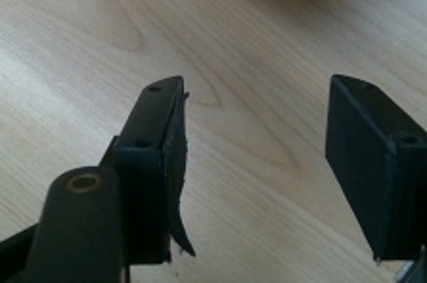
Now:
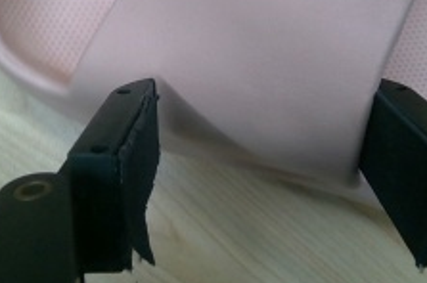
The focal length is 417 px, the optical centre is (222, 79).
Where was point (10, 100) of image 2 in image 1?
[128, 39]
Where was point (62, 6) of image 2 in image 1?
out of view
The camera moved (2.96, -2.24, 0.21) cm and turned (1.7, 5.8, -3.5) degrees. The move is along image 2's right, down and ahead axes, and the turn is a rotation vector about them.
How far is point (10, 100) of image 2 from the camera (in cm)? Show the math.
Match in image 1: (128, 39)
Lens distortion: small
Without the rotation = (128, 39) rotated by (-1.7, -5.8, 3.5) degrees = (85, 43)
Disparity in x = 85 - 10 = 75 px
Pixels from centre = 85 - 222 = -137 px
Depth = (focal length * move right - pixels from centre * move ahead) / disparity = (417 * 2.96 - (-137) * 0.21) / 75 = (1234.32 - (-28.77)) / 75 = 1263.09 / 75 = 16.8 cm
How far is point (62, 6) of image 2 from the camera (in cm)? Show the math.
Match in image 1: out of view, so can't triangulate
Estimated depth ~ 15.5 cm
